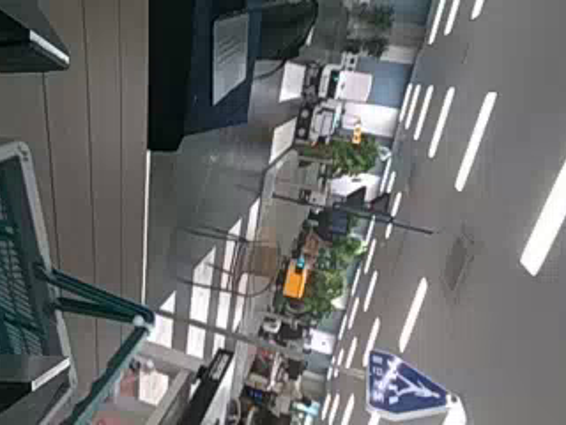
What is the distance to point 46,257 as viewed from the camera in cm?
33.6

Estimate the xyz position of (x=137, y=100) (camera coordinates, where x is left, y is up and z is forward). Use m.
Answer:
(0.268, 0.207, 0.688)

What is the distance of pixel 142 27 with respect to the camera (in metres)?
0.66

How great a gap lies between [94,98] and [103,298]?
37.9 cm

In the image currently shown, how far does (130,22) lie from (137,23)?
2.0 cm

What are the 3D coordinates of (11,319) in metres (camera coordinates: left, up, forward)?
(0.286, -0.113, 0.382)

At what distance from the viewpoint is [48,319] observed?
36.6cm

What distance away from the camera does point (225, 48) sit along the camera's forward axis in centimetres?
108.6

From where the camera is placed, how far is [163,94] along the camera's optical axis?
93.7cm

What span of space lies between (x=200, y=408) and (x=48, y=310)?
5.254 ft

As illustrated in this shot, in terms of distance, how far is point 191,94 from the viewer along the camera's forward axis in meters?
0.96

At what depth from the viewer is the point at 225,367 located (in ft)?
6.47

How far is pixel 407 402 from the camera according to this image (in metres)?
2.03

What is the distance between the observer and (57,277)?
1.111 feet

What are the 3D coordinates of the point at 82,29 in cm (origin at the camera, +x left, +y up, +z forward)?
(28.6, 26.2, 52.7)
